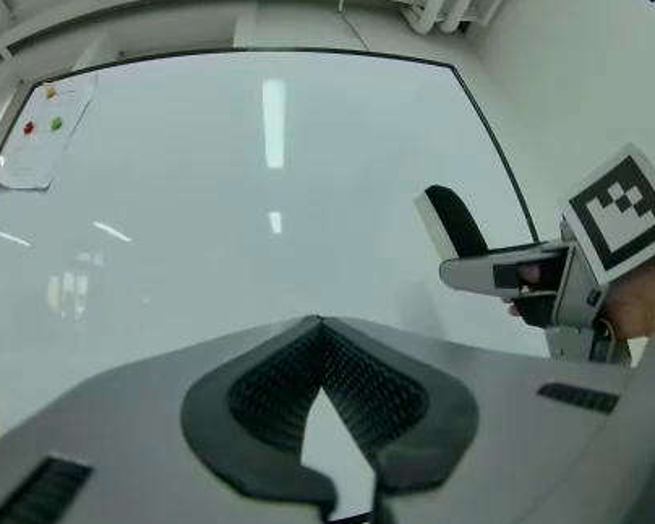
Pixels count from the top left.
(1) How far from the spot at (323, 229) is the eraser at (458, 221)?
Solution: About 19.5 cm apart.
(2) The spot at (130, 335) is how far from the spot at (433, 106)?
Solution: Best guess: 72.3 cm.
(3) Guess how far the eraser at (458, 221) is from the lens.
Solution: Around 23.8 cm.
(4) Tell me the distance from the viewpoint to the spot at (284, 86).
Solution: It's roughly 40.3 cm from the lens.
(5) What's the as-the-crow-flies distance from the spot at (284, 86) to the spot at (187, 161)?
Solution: Straight line: 24.7 cm.
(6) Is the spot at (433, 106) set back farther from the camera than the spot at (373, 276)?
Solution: yes
